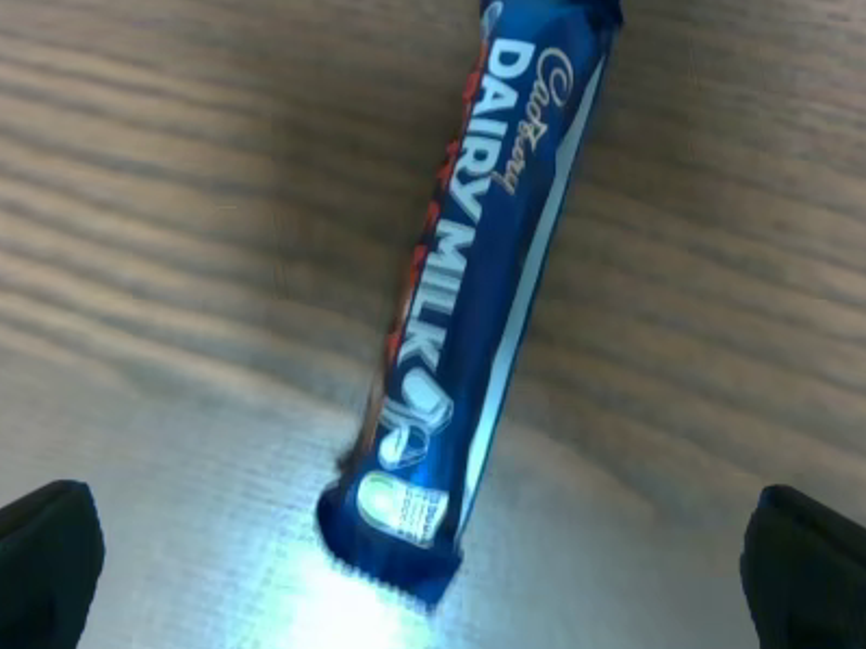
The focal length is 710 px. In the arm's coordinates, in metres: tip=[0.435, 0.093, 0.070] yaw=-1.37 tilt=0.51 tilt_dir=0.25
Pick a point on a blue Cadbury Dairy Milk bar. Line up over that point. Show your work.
Blue Cadbury Dairy Milk bar: at (398, 502)
Where the gripper would land: (418, 446)
Offset right in the picture ≈ -0.005 m
Offset up in the picture ≈ -0.012 m
Picture right, in the arm's axes = (cos(yaw), sin(yaw)) = (cos(-1.37), sin(-1.37)) = (0.199, -0.980)
Picture up, in the arm's axes = (-sin(yaw), cos(yaw)) = (0.980, 0.199)
Move = offset right × picture right + offset up × picture up = -0.005 × (0.199, -0.980) + (-0.012) × (0.980, 0.199) = (-0.013, 0.003) m
New position = tip + move = (0.435, 0.093) + (-0.013, 0.003) = (0.422, 0.096) m
Distance to move = √((-0.013)² + 0.003²) = 0.013 m
Lined up before the move (within 0.02 m)? 0.013 < 0.02, so yes
